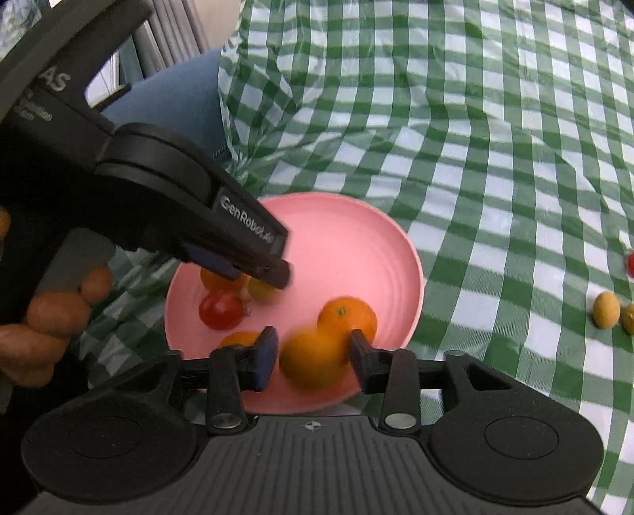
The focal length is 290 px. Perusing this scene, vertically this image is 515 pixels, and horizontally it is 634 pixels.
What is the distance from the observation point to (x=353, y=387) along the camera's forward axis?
0.15 meters

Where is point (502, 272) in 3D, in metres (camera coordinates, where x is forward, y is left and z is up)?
(0.210, -0.155, -0.006)

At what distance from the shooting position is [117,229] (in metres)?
0.10

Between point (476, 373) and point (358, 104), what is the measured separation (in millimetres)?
449

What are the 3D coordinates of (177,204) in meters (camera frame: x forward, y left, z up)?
(0.078, 0.040, 0.018)

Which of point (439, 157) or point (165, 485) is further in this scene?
point (439, 157)

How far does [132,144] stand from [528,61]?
20.39 inches

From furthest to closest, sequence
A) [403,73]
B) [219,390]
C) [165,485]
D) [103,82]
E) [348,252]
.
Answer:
[103,82]
[403,73]
[348,252]
[219,390]
[165,485]

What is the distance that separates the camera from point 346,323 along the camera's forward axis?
6.82 inches

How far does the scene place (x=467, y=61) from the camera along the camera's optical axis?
0.33 m

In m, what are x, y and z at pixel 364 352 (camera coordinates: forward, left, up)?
(0.105, -0.018, -0.032)

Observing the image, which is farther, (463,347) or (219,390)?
(463,347)

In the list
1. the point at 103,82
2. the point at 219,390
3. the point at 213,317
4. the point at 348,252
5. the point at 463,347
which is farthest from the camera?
the point at 103,82

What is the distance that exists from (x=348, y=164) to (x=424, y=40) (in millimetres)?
271

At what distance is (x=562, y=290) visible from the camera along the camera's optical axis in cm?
18.4

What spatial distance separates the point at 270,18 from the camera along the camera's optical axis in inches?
15.48

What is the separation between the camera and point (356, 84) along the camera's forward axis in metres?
0.42

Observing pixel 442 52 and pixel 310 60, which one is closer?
pixel 442 52

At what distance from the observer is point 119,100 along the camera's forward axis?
268mm

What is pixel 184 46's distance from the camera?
67.5 cm

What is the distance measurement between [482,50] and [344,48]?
9.18 inches

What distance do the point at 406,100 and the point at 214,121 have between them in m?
0.28

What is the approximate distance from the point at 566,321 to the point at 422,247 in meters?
0.14
